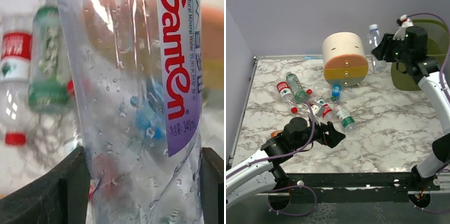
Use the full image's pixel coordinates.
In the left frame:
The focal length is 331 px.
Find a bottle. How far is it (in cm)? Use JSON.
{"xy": [139, 79], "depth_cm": 12.1}
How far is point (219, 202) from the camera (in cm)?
9.0
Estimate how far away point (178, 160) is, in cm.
13.0
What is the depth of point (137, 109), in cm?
12.3
